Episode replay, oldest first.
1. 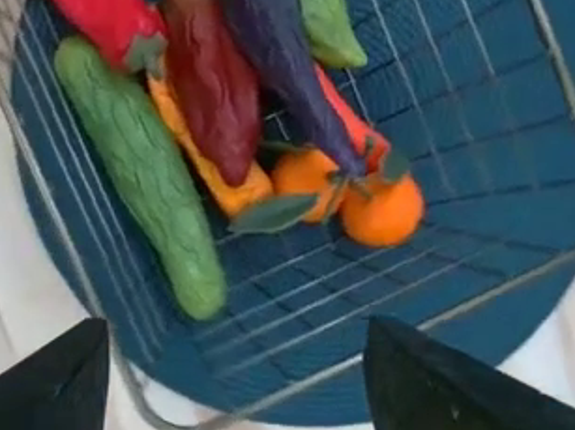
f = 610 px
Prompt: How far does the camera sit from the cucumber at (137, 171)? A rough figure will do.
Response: Approximately 31 cm.

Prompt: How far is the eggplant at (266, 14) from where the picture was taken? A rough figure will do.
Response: Approximately 30 cm.

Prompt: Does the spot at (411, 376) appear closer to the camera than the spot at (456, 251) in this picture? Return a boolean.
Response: True

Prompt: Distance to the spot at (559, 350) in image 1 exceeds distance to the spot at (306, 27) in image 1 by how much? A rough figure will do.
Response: Approximately 8 cm.

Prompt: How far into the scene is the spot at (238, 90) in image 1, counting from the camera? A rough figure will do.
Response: Approximately 31 cm.

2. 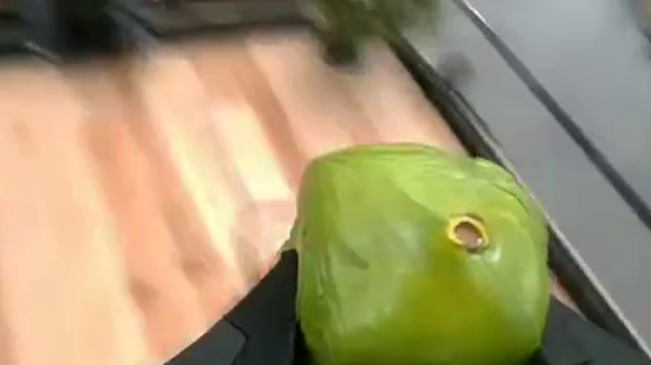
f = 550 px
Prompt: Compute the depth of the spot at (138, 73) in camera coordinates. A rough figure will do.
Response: Approximately 60 cm.

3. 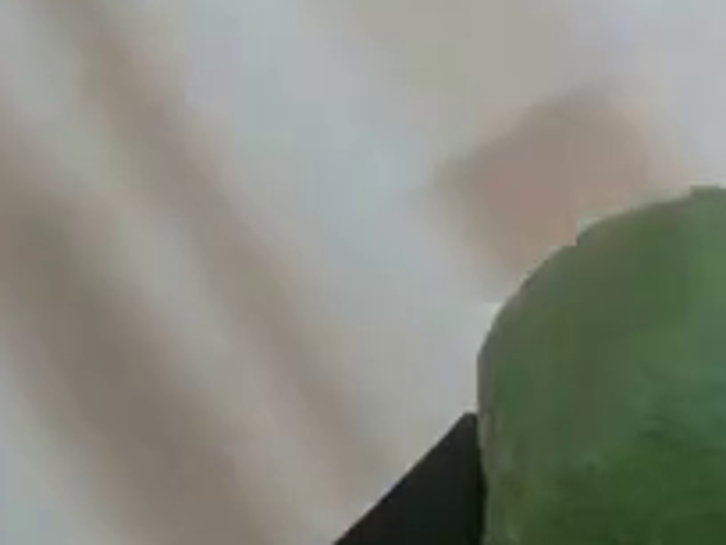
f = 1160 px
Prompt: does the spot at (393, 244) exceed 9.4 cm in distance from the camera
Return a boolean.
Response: True

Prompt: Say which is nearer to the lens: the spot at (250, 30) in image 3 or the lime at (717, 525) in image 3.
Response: The lime at (717, 525) in image 3.

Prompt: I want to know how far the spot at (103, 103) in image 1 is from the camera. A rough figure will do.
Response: Approximately 31 cm.

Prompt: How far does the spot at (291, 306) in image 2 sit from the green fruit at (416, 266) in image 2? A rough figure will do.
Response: Approximately 2 cm.

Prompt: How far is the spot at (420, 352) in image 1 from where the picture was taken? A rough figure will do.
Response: Approximately 9 cm.

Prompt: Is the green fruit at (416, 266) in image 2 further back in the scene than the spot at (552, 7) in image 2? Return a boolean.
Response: False

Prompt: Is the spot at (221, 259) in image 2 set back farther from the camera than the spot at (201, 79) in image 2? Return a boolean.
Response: False

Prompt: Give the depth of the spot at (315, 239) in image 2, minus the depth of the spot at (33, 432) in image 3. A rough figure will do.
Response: -15 cm.

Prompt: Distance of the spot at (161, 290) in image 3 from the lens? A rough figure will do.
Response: Approximately 22 cm.

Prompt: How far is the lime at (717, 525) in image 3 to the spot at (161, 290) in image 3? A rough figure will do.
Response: Approximately 16 cm.

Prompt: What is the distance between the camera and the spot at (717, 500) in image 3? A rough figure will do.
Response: Approximately 7 cm.

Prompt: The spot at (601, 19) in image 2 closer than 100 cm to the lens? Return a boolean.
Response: False

